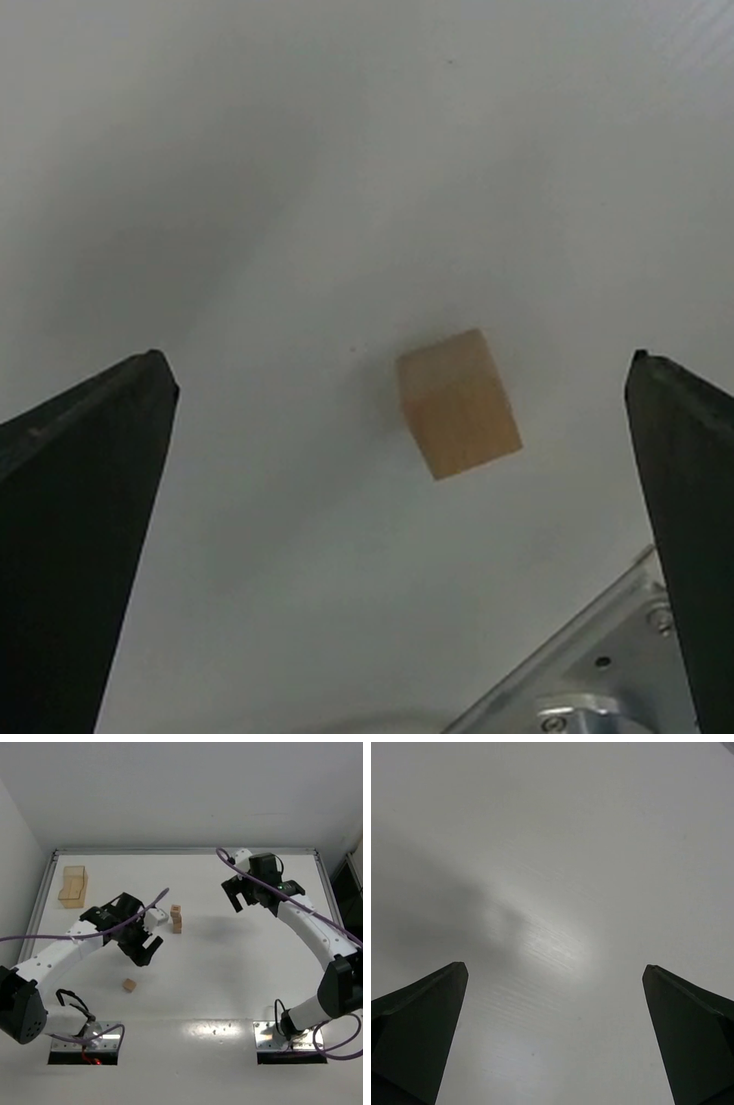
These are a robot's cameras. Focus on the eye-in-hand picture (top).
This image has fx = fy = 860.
The loose wooden cube seen at (457, 405) — how wide is it in reality?
[A] 2.6 inches
[B] 1.2 inches
[C] 5.8 inches
[D] 12.7 inches
Answer: B
How far is the loose wooden cube seen at (457, 405) from where the picture was taken?
[A] 9.9 inches
[B] 5.2 inches
Answer: A
